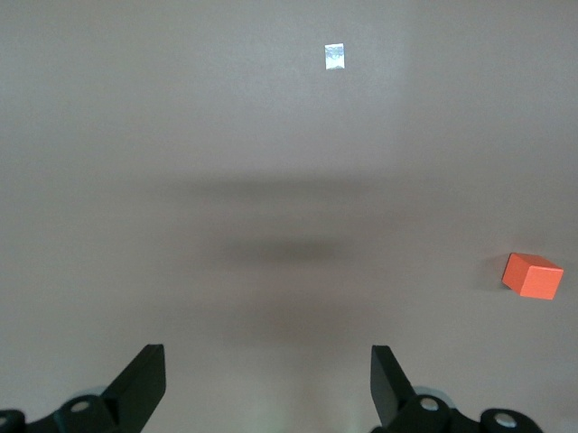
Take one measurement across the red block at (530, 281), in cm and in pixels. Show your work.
True size ≈ 6.4 cm
Edge pixels: (525, 296), (539, 256)
Size in pixels = √((539 − 525)² + (296 − 256)²) = 42 px
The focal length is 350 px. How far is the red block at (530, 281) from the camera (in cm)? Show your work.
Depth = focal length × true size ÷ size in pixels = 350 × 6.4 ÷ 42 = 53.3 cm
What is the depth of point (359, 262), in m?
0.54
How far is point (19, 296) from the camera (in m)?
0.56
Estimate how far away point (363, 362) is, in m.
0.59
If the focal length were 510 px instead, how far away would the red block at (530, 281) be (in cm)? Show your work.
Depth = focal length × true size ÷ size in pixels = 510 × 6.4 ÷ 42 = 77.7 cm
